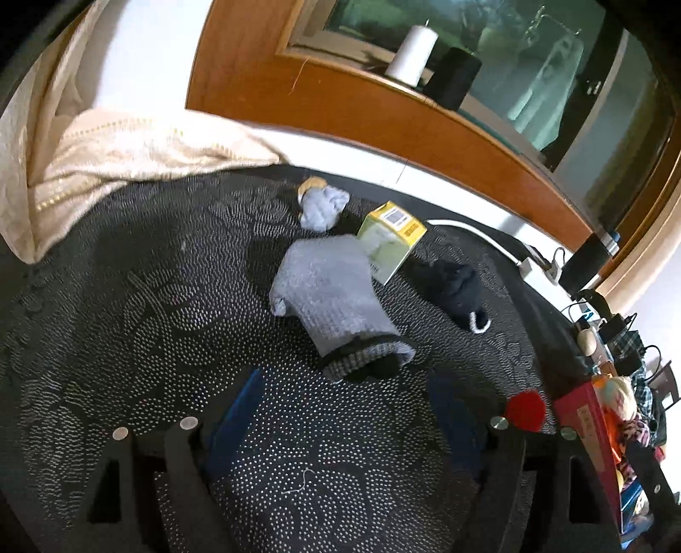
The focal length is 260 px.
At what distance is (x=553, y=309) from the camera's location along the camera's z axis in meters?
0.374

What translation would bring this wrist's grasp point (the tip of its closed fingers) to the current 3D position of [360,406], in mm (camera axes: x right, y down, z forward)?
(10, 32, 24)

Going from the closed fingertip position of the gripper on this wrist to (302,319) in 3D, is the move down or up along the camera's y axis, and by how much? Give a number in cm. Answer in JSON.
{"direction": "up", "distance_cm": 2.3}

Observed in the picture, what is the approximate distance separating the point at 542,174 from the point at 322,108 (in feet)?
1.726

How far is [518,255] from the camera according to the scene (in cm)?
45.0

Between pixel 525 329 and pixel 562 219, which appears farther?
pixel 562 219

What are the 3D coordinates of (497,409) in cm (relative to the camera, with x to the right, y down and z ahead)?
(13.4, 9.7, 18.7)

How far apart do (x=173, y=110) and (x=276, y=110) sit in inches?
5.34

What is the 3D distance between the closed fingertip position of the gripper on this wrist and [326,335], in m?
0.019

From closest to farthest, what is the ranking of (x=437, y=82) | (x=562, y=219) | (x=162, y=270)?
(x=162, y=270)
(x=437, y=82)
(x=562, y=219)

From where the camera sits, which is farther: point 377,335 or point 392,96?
point 392,96

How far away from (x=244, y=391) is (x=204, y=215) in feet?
0.605

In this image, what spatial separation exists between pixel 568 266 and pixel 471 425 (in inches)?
21.87

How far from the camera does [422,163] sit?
14.55 inches

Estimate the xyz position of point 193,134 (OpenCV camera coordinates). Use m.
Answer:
(-0.177, -0.194, 0.225)

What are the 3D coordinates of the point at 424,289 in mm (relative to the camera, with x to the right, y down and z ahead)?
(80, -10, 253)

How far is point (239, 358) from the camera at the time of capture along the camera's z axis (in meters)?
0.147

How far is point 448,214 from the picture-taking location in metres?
0.422

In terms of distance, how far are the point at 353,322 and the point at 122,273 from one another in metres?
0.175

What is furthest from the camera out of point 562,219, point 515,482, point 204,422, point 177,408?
point 562,219

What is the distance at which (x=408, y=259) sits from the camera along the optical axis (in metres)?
0.275

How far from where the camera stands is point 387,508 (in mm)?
115

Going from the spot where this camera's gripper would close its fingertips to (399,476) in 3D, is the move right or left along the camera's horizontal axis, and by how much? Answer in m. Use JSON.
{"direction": "right", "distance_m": 0.034}

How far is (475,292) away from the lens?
22.3cm

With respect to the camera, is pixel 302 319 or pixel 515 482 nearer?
pixel 515 482

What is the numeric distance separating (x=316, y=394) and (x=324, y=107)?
0.336 metres

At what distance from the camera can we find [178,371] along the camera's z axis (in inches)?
4.99
